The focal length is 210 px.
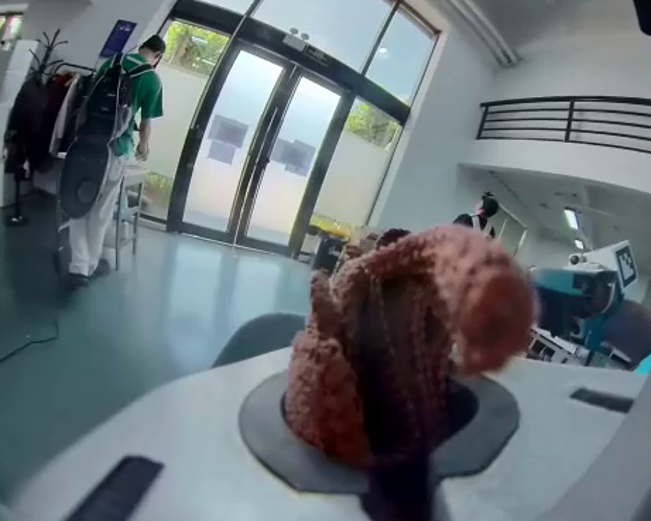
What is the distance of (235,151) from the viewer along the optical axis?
91.09 inches

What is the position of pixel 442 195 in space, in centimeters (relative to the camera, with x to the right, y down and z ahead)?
(191.2, -105.5, 304.1)

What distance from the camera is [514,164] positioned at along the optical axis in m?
2.015

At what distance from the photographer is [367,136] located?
2675 mm

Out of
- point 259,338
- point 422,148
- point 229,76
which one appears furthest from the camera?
point 422,148

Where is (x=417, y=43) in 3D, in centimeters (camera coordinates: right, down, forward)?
(131.1, -350.8, 216.5)

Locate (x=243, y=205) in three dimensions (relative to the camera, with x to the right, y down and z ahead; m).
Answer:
(-1.032, -0.659, 2.589)

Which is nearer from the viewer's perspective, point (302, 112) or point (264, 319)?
point (264, 319)

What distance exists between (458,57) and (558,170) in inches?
98.43

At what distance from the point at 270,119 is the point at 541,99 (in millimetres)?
3927

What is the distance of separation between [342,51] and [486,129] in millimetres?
2703

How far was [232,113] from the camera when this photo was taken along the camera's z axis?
211.0cm

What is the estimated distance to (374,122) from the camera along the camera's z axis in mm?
2605

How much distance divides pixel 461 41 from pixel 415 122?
195.0cm

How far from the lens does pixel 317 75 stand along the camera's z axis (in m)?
2.122

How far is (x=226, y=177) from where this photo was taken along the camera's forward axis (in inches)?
94.79

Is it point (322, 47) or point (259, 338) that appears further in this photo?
point (322, 47)

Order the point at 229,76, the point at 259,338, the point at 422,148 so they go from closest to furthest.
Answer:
the point at 259,338
the point at 229,76
the point at 422,148

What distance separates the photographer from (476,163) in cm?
260.5

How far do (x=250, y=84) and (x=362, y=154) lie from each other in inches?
67.51

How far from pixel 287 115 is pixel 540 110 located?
3676 mm

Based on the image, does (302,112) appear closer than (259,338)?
No

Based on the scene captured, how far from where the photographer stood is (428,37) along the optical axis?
7.013 feet
